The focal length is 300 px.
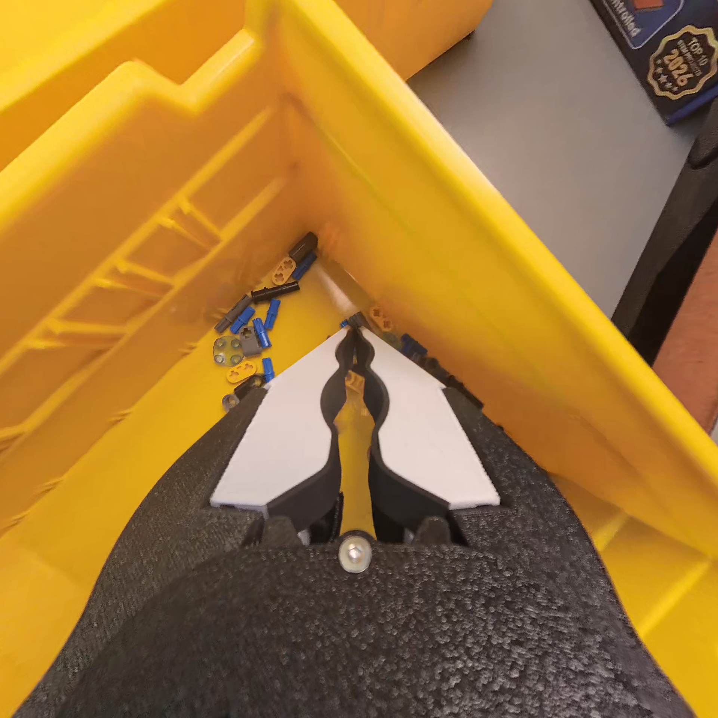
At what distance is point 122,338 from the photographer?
0.352ft

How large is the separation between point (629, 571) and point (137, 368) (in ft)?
0.699

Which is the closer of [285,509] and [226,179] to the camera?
[285,509]

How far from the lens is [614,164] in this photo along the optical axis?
0.174 metres

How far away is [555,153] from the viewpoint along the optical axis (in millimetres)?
170

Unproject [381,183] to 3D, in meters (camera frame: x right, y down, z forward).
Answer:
(0.006, -0.048, 0.082)

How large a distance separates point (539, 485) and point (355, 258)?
0.360 ft

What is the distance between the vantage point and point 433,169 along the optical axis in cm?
6.5

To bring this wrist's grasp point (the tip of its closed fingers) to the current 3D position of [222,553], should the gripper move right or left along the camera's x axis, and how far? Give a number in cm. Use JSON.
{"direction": "left", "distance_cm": 2.5}

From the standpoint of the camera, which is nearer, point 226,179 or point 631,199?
point 226,179

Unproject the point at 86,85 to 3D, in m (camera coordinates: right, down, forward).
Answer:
(-0.052, -0.052, 0.058)

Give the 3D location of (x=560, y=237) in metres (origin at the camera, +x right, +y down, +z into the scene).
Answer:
(0.116, -0.070, 0.173)

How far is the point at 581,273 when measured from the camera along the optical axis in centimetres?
17.6

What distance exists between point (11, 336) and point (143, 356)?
51 mm

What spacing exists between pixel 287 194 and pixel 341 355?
0.067 meters

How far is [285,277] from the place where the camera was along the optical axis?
153 mm

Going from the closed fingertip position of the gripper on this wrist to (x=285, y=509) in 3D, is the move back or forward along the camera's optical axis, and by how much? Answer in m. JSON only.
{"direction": "back", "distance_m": 0.089}

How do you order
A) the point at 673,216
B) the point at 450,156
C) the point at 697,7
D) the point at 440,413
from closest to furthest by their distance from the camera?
1. the point at 450,156
2. the point at 440,413
3. the point at 697,7
4. the point at 673,216

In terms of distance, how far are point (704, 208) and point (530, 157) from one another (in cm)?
10.0

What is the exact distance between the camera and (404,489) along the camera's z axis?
6.8cm

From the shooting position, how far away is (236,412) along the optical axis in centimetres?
8.6

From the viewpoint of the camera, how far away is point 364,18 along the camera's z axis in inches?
3.83

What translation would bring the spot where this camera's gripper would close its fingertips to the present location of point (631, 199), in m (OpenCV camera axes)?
(0.159, -0.079, 0.024)

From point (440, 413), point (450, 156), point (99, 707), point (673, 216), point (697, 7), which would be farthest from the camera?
point (673, 216)

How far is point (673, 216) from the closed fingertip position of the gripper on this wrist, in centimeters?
19.7

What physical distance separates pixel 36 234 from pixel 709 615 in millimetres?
207

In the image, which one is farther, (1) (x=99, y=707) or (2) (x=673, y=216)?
(2) (x=673, y=216)
